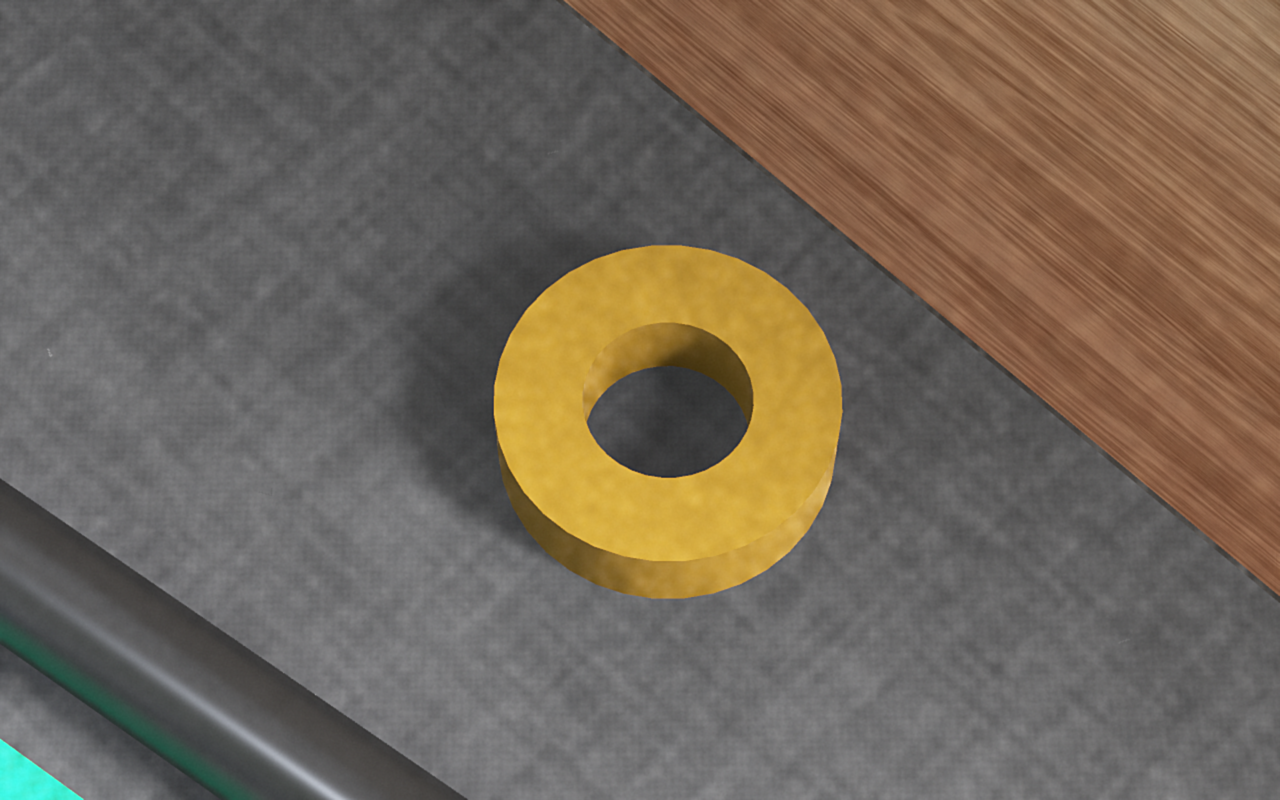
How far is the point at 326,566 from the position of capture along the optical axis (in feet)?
1.75

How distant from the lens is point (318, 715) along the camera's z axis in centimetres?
49.7

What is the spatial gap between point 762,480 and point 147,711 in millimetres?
118

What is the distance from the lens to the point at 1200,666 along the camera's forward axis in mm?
526

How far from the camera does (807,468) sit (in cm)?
52.2

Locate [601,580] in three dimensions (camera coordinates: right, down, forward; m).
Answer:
(-0.007, 0.034, 0.530)

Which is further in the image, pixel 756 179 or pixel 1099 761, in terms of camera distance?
pixel 756 179

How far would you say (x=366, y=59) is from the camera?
0.58 metres

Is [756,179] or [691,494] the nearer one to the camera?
[691,494]

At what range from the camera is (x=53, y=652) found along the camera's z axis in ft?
1.66

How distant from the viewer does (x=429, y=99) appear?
0.58 m

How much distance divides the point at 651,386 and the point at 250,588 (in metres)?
0.09

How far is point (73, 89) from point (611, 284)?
124mm

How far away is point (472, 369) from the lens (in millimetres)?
552

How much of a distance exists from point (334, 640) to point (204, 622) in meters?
0.03

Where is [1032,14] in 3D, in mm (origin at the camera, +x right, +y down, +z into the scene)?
(84, -83, 609)

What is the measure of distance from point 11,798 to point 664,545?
0.13 meters

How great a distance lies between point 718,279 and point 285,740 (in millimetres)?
121

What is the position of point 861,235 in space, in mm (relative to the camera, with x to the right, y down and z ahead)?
(59, -44, 751)

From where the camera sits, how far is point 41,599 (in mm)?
504
